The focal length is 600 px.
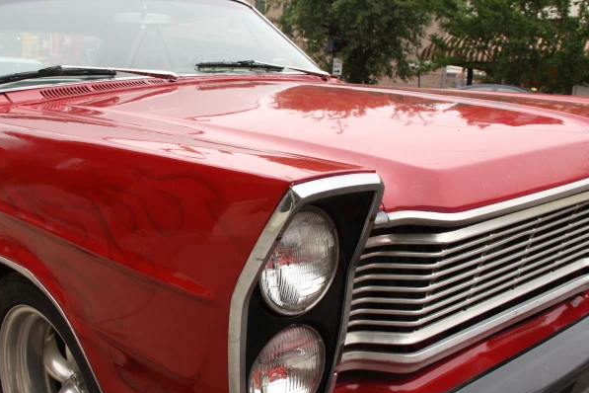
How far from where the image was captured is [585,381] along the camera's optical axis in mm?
1604

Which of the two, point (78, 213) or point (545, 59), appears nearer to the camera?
point (78, 213)

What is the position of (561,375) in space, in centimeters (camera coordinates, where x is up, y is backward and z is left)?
(-42, -141, -62)

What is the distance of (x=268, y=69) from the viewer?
2.85 meters

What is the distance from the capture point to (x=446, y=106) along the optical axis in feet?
6.76

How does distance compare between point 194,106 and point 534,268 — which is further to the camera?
point 194,106

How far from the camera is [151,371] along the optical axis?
1.19m

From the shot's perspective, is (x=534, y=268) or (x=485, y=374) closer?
(x=485, y=374)

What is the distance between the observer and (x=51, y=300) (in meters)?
1.41

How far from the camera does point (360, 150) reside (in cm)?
139

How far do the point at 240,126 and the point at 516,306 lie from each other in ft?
2.79

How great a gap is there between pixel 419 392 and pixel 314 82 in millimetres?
1812

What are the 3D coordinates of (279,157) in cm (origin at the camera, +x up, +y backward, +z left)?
(8, -117, 3)

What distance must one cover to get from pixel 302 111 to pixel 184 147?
654 millimetres

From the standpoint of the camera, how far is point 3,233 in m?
1.63

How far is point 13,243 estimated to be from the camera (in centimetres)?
158

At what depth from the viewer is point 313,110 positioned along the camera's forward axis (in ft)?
6.17

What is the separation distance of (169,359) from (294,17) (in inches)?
804

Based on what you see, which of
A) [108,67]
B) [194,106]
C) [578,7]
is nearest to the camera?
[194,106]

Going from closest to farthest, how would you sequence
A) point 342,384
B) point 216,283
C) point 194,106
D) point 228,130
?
point 216,283
point 342,384
point 228,130
point 194,106

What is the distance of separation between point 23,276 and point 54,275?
232 millimetres

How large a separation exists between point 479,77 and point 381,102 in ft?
63.0

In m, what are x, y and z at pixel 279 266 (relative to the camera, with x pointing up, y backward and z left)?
(-0.13, -1.07, 0.03)
